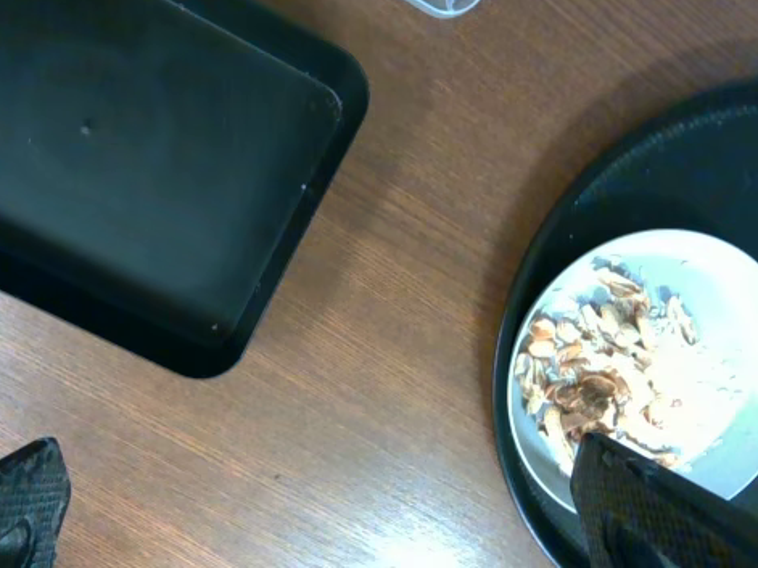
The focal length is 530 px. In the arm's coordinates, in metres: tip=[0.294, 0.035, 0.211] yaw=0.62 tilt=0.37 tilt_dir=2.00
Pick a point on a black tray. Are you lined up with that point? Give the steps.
Black tray: at (84, 150)
Spot straight below the gripper: (297, 302)
Error right in the image ≈ -0.120 m
Error up in the image ≈ 0.087 m
Image right, in the arm's axes = (cos(yaw), sin(yaw)) = (cos(0.62), sin(0.62)) = (0.814, 0.581)
Image up, in the arm's axes = (-sin(yaw), cos(yaw)) = (-0.581, 0.814)
Move = error right × image right + error up × image up = -0.120 × (0.814, 0.581) + 0.087 × (-0.581, 0.814) = (-0.148, 0.001) m
Goal = tip + move = (0.294, 0.035) + (-0.148, 0.001) = (0.146, 0.036) m
Distance to move = √((-0.148)² + 0.001²) = 0.148 m
Lined up (within 0.02 m)? 0.148 ≥ 0.02, so no
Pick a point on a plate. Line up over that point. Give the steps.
Plate: at (741, 311)
Spot straight below the gripper: (297, 302)
Error right in the image ≈ 0.279 m
Error up in the image ≈ -0.004 m
Image right, in the arm's axes = (cos(yaw), sin(yaw)) = (cos(0.62), sin(0.62)) = (0.814, 0.581)
Image up, in the arm's axes = (-sin(yaw), cos(yaw)) = (-0.581, 0.814)
Move = error right × image right + error up × image up = 0.279 × (0.814, 0.581) + (-0.004) × (-0.581, 0.814) = (0.229, 0.159) m
Goal = tip + move = (0.294, 0.035) + (0.229, 0.159) = (0.523, 0.194) m
Distance to move = √(0.229² + 0.159²) = 0.279 m
Lined up already (within 0.02 m)? 0.279 ≥ 0.02, so no
